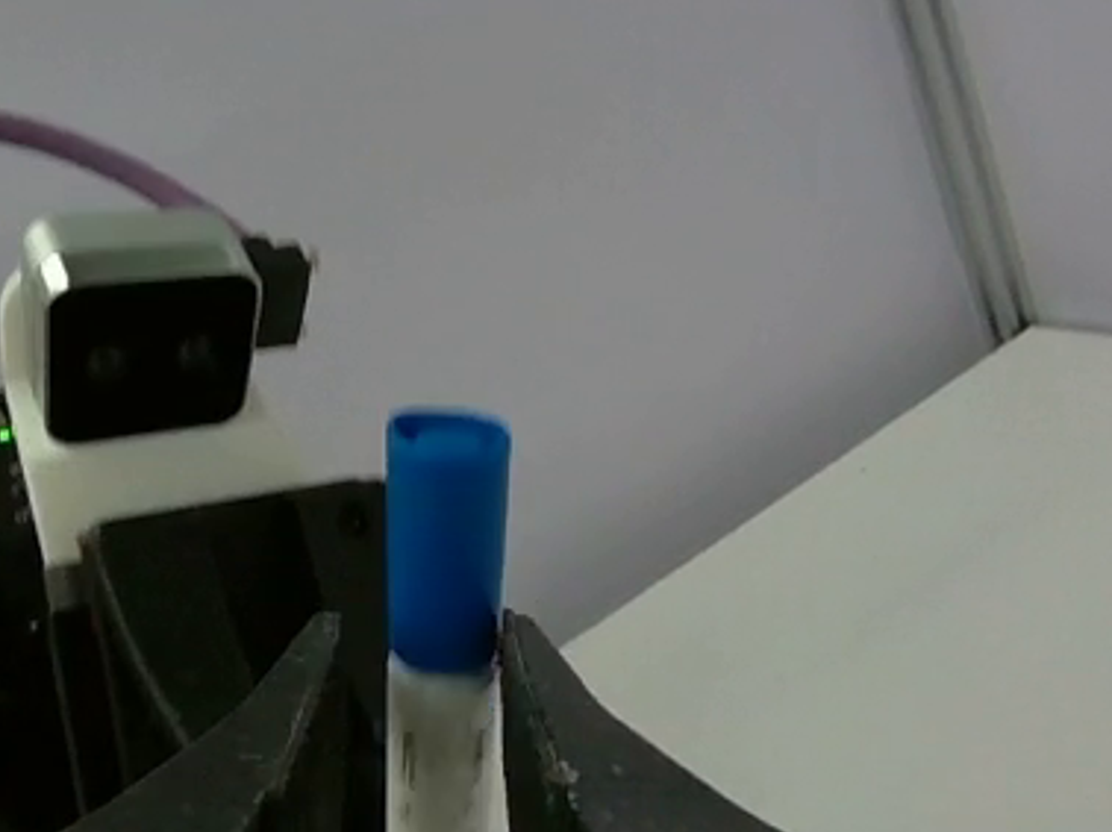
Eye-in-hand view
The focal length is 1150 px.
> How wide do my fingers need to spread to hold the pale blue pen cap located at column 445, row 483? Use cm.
about 1.5cm
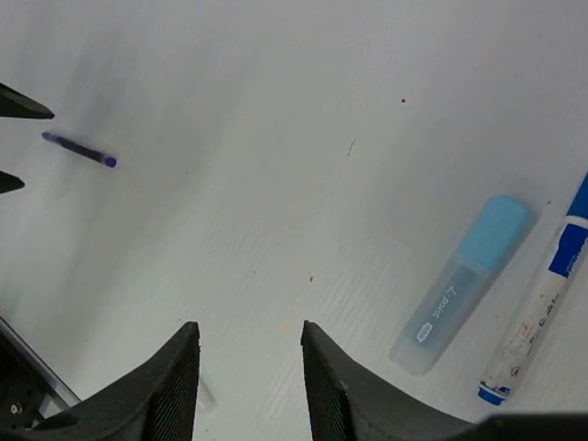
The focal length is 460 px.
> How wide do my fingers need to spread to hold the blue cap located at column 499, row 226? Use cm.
about 2.7cm
